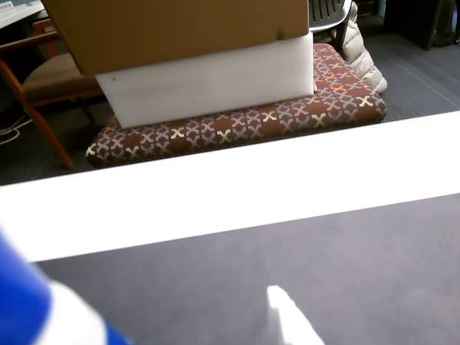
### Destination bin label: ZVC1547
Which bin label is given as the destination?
ZVC1547

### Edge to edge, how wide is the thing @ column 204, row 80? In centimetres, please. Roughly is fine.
around 11 centimetres

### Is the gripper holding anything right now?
Nothing that can be seen

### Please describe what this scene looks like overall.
A grey surface with a broad white band along its far edge fills the front of the view, with blurry blue and white shapes at the bottom. Beyond it, a brown and white box-like stack rests on a patterned padded seat. A wooden-framed chair stands to the left, and a pale puffy item hangs at the upper right on a dark floor.

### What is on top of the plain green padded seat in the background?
The padded seat isn't plain green; it is dark reddish-brown with a pattern of small crosses, and a brown and white box-like stack is on it.

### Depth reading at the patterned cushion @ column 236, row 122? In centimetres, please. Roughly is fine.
around 53 centimetres

